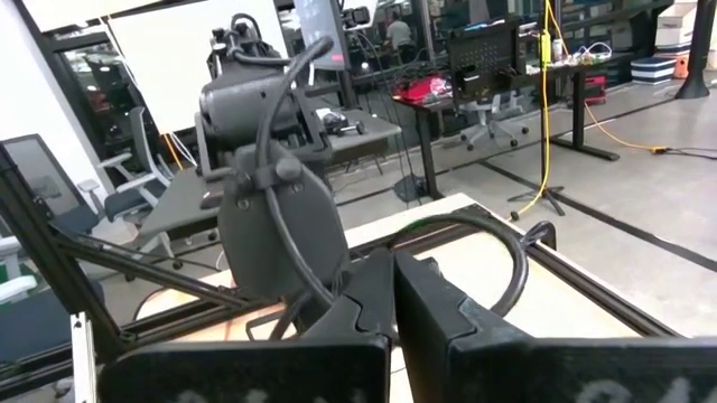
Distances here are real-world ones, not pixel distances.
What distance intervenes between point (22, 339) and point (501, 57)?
2582 millimetres

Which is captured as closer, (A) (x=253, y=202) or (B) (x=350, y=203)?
(A) (x=253, y=202)

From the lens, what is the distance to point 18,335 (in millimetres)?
1092

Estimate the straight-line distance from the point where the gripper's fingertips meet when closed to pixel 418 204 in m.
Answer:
2.717

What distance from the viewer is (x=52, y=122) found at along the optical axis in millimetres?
2772

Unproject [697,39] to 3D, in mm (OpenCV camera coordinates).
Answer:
(3333, -1624, 3623)

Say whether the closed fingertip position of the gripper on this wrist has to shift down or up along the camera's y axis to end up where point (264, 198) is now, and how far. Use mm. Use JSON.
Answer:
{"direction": "up", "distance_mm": 20}

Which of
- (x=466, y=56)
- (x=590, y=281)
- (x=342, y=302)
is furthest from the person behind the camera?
(x=466, y=56)

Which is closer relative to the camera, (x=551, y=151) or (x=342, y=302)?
(x=342, y=302)

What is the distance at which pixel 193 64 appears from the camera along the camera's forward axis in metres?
2.878

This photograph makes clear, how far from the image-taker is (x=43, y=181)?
2.489 m

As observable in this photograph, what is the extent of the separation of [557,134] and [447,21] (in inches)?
60.61

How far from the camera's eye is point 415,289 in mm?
78

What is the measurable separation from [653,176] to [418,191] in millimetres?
1633

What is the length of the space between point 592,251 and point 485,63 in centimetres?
125.2

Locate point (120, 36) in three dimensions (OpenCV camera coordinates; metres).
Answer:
(-1.838, -1.234, 2.687)

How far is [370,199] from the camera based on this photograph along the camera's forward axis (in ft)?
10.107

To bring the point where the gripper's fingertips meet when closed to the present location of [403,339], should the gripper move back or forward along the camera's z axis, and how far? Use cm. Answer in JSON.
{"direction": "back", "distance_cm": 2.0}

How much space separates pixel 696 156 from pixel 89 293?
11.578 feet

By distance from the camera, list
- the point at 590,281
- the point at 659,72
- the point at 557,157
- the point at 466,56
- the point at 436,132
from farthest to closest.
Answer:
the point at 659,72, the point at 436,132, the point at 557,157, the point at 466,56, the point at 590,281

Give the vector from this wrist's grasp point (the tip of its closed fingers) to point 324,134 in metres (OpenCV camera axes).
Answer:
(-0.039, -0.064, 0.139)

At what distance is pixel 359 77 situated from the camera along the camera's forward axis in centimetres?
350.0

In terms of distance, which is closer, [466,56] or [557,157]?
[466,56]

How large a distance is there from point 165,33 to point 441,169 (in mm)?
2554

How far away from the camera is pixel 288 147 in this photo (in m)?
0.239

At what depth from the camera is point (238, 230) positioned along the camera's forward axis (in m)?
0.174

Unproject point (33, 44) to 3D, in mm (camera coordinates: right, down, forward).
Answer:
(-2522, -1189, 2725)
